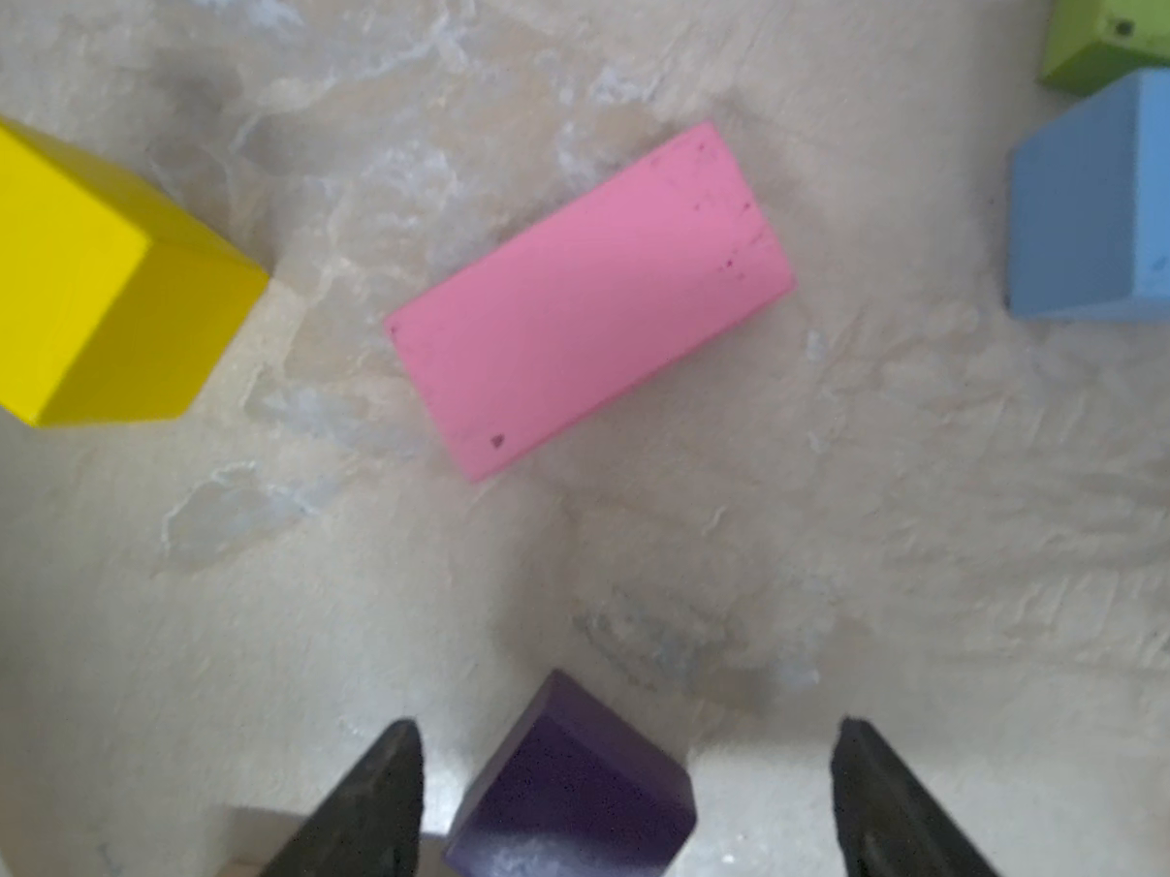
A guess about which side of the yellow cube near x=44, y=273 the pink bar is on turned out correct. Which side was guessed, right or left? Right
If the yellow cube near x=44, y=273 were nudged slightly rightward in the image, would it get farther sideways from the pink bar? No
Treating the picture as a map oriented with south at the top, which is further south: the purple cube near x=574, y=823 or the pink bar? The pink bar
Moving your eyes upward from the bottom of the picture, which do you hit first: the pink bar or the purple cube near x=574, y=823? The purple cube
